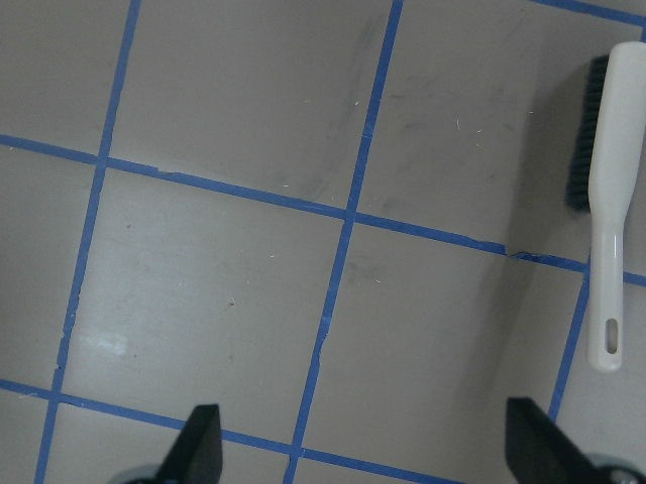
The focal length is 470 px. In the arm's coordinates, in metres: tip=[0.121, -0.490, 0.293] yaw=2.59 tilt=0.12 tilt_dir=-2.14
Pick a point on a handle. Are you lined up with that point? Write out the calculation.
Handle: pixel (604, 322)
Going straight down, the gripper lands at: (340, 307)
Error right in the picture ≈ 0.207 m
Error up in the picture ≈ -0.006 m
Picture right, in the arm's axes = (cos(yaw), sin(yaw)) = (cos(2.59), sin(2.59)) = (-0.852, 0.524)
Picture up, in the arm's axes = (-sin(yaw), cos(yaw)) = (-0.524, -0.852)
Move = error right × picture right + error up × picture up = 0.207 × (-0.852, 0.524) + (-0.006) × (-0.524, -0.852) = (-0.173, 0.114) m
Goal = tip + move = (0.121, -0.490) + (-0.173, 0.114) = (-0.052, -0.376) m
Length of the move = √((-0.173)² + 0.114²) = 0.207 m
Lined up (within 0.02 m)? 0.207 ≥ 0.02, so no
